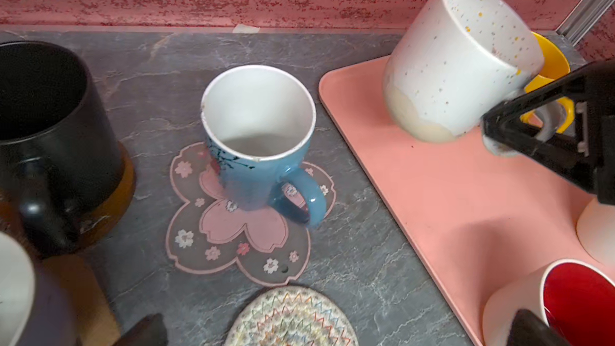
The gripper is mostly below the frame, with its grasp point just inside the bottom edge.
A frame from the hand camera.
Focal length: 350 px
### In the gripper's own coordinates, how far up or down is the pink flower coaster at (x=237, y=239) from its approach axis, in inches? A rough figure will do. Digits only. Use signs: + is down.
5

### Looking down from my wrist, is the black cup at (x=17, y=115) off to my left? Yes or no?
yes

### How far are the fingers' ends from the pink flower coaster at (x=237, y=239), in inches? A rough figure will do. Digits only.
9

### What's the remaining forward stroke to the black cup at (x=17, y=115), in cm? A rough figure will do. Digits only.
17

